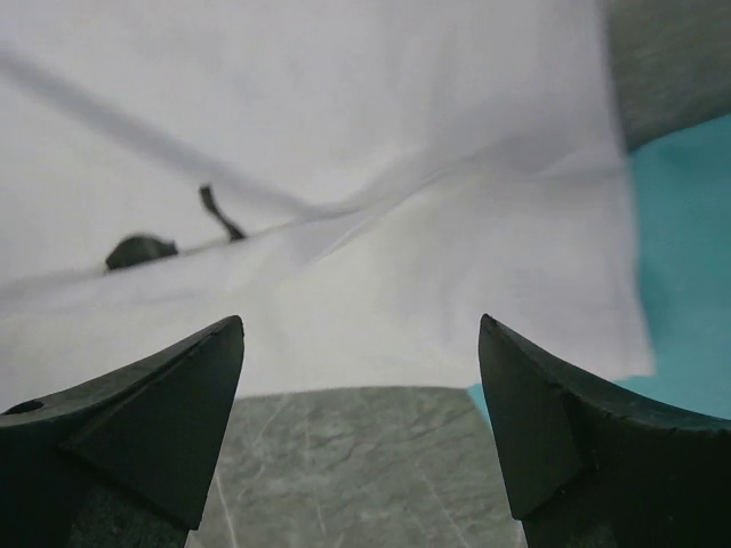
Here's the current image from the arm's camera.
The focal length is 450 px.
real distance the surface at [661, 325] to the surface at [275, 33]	9.0 inches
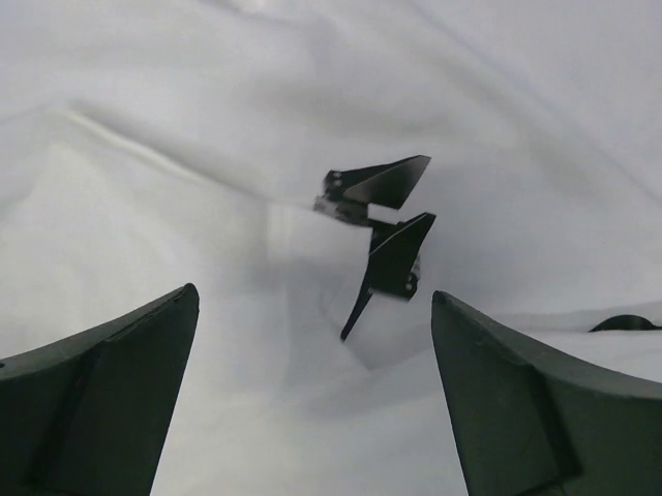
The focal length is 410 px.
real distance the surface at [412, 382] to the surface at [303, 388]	2.4 inches
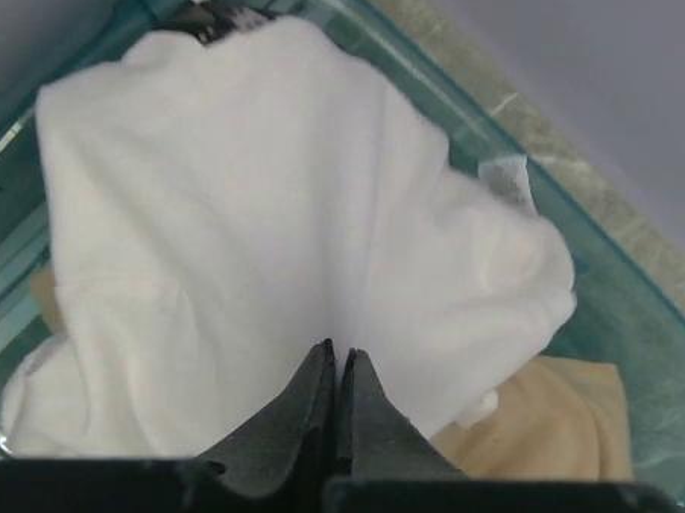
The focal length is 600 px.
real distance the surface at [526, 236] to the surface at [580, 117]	8.2 inches
